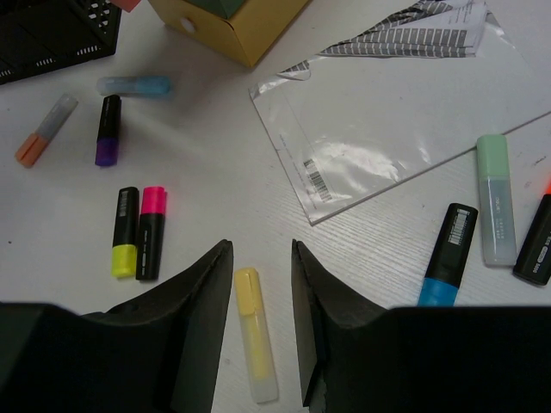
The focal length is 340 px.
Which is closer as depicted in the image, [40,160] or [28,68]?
[40,160]

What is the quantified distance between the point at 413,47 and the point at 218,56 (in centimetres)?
24.2

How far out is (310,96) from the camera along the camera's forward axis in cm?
37.8

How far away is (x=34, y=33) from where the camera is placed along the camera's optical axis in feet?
1.518

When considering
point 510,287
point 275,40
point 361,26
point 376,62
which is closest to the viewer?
point 510,287

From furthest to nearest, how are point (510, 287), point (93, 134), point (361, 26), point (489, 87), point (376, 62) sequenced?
1. point (93, 134)
2. point (361, 26)
3. point (376, 62)
4. point (489, 87)
5. point (510, 287)

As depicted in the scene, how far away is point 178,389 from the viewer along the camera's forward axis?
0.069 meters

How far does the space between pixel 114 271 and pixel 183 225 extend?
8.9cm

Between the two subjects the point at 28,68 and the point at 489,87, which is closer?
the point at 489,87

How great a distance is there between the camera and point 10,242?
1.435 ft

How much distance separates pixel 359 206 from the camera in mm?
330

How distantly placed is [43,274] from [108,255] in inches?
3.68

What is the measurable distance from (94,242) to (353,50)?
1.232 feet

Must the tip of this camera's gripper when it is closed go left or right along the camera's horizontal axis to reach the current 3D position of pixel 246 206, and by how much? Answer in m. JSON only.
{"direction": "left", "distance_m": 0.025}

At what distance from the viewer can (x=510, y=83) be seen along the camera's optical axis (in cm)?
32.5

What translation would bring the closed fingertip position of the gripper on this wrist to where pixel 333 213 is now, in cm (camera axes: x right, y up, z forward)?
(6.3, 1.4, 18.4)

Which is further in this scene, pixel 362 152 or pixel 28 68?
pixel 28 68

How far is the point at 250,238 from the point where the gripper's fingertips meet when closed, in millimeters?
202

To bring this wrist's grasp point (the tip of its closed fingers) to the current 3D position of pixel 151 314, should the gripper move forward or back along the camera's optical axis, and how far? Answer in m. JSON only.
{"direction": "back", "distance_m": 0.080}

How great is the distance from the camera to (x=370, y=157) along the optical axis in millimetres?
340

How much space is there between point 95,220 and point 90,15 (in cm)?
30.9

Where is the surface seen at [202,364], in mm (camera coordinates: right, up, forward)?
(-20, -41, 90)

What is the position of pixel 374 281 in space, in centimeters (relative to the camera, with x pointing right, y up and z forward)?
(8.9, -6.4, 30.5)

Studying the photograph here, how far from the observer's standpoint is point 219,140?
0.400 m

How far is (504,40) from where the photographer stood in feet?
1.109

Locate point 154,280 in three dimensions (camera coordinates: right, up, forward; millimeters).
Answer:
(-131, -75, 364)

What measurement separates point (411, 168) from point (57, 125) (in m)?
0.477
